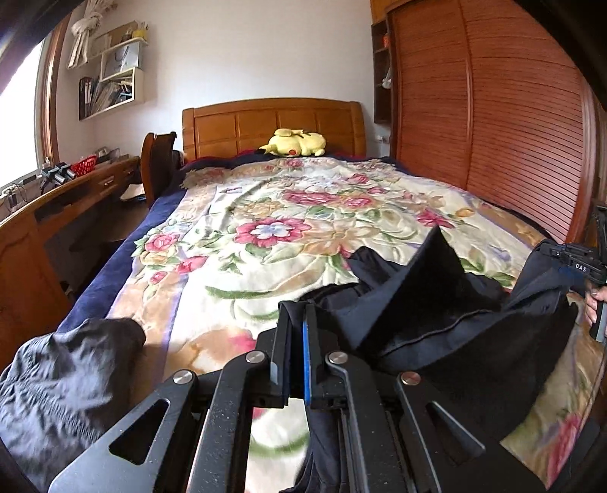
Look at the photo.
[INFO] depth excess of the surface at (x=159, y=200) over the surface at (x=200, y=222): 228 millimeters.
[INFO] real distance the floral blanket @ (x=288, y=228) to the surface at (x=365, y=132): 1663 millimeters.
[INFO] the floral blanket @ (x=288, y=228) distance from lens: 630 millimeters.
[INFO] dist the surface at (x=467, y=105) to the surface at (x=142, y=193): 1857 millimeters.
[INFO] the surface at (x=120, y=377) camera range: 185 millimeters.
